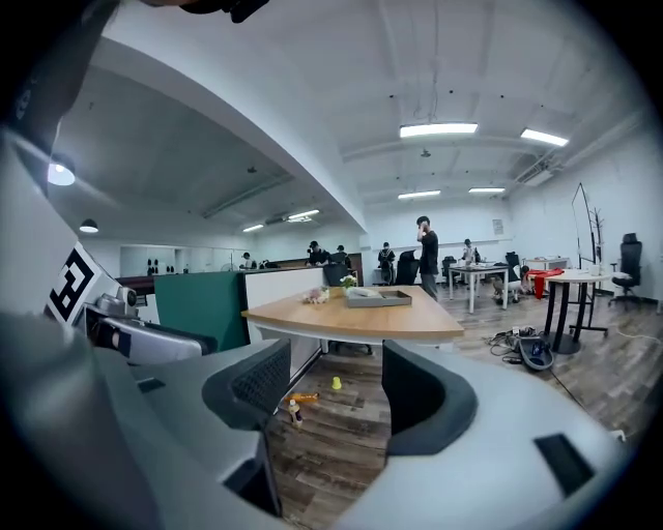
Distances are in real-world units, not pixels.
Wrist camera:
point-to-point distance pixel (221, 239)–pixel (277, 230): 2.36 meters
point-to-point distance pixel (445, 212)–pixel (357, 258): 3.48 meters
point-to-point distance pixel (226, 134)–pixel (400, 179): 4.48 meters
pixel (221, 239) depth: 5.58 meters
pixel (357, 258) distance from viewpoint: 5.69 meters
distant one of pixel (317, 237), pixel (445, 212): pixel (317, 237)
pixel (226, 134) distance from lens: 1.91 meters
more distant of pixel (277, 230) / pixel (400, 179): pixel (277, 230)
